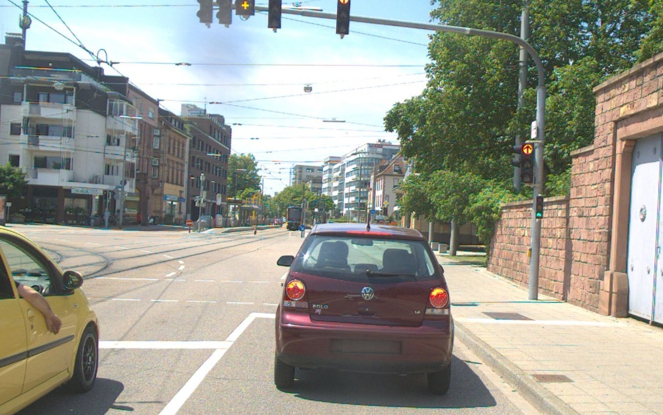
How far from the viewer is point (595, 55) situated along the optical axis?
25.8 m

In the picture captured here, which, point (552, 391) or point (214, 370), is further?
point (214, 370)

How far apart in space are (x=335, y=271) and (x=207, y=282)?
37.3ft

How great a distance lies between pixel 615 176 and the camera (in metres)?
13.5

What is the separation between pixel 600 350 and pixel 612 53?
64.7 feet

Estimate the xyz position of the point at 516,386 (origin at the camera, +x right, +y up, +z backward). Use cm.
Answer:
(178, -164, -750)

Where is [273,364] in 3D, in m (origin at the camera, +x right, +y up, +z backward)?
(-0.58, -1.50, -7.89)

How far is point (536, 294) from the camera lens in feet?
53.4

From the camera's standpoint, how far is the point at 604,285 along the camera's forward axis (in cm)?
1368

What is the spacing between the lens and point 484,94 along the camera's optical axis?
2563 centimetres

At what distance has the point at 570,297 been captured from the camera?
1579 cm

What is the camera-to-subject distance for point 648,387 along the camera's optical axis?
682 cm

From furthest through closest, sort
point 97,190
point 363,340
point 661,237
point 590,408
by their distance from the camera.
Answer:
point 97,190, point 661,237, point 363,340, point 590,408

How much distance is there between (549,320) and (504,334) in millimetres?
2242

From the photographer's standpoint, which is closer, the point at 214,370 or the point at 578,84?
the point at 214,370

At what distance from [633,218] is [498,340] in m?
4.80

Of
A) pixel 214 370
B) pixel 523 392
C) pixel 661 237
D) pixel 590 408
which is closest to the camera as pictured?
pixel 590 408

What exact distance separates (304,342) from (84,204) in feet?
235

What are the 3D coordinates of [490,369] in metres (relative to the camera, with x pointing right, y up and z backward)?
(1.71, -1.67, -8.42)

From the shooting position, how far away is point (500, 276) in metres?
22.2

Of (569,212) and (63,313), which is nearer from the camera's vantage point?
(63,313)

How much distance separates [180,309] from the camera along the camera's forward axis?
1275 centimetres

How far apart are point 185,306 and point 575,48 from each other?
55.7 ft
